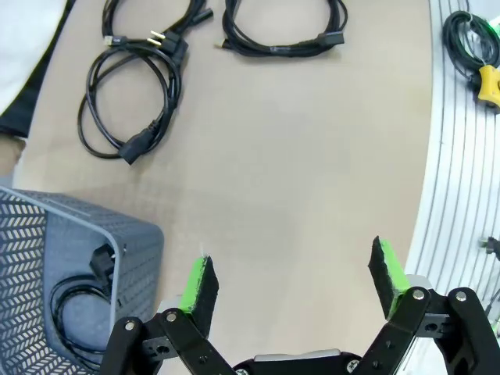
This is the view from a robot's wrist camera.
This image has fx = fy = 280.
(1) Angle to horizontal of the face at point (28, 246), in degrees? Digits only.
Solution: 87
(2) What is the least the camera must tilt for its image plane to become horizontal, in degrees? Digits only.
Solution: 5
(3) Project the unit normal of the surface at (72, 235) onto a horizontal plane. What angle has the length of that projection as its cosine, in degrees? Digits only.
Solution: 90
